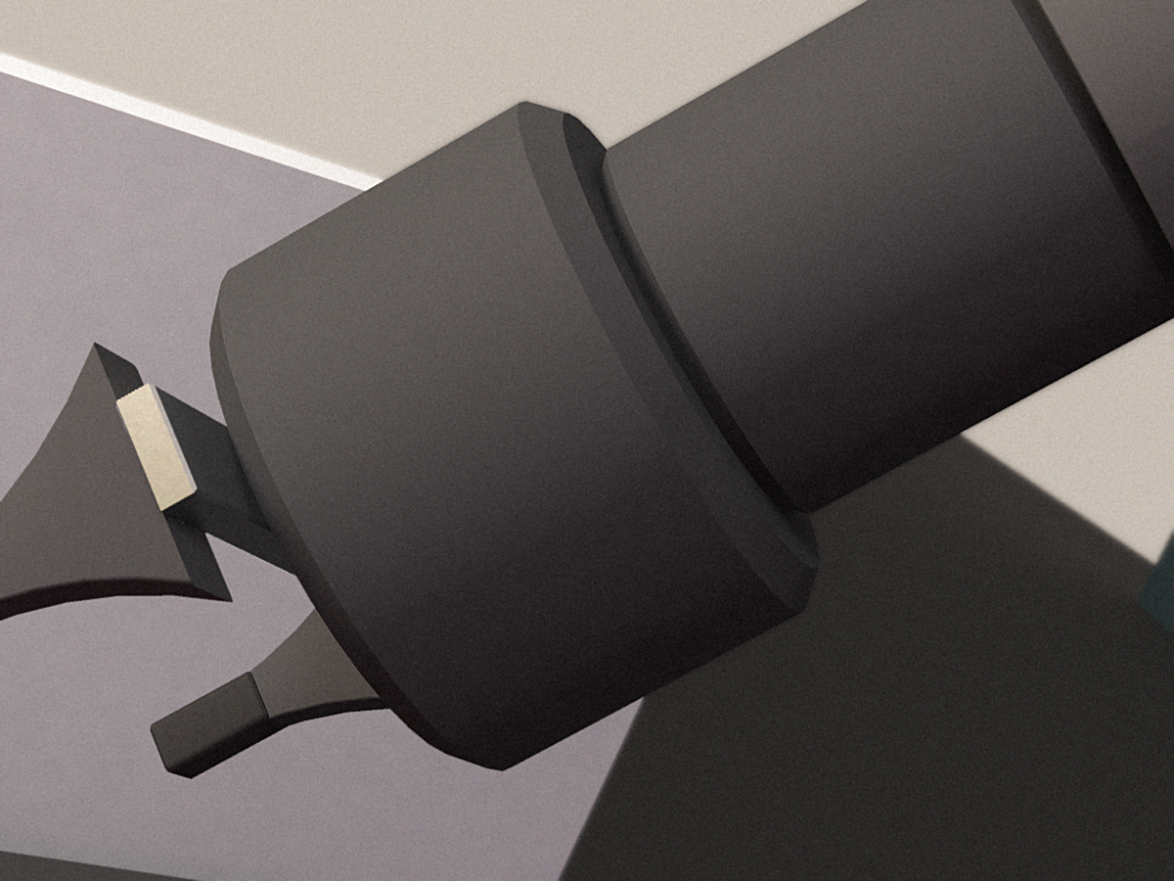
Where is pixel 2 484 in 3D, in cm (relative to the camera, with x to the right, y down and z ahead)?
(-12.6, 0.9, 64.3)

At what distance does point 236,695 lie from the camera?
490mm

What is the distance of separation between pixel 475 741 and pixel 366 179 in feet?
0.91

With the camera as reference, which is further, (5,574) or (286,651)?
(286,651)

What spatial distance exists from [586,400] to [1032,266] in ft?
0.20

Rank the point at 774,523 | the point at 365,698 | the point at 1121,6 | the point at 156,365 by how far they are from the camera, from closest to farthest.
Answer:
the point at 1121,6 → the point at 774,523 → the point at 365,698 → the point at 156,365

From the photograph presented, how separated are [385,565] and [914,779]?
320.3cm

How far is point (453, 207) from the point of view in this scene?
16.04 inches

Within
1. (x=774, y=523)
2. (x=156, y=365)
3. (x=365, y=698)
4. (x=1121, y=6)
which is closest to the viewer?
(x=1121, y=6)

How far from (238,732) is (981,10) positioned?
17.7 cm

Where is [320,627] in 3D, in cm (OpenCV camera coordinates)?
(-4.4, 3.1, 48.9)

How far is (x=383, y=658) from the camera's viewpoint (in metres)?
0.40

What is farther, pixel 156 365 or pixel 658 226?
pixel 156 365

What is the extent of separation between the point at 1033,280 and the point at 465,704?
9.7 centimetres

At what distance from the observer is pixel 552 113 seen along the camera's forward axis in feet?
1.39

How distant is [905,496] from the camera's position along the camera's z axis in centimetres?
527.0

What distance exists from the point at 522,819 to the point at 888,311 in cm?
38.1

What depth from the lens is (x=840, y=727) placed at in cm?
362.9

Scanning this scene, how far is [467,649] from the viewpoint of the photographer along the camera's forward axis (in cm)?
40.4

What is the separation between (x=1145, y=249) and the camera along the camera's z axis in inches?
15.69

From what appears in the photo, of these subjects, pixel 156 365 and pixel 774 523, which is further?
pixel 156 365

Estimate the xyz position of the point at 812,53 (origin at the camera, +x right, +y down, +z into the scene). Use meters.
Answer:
(0.031, -0.053, 0.412)

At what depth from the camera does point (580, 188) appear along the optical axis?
40.4cm
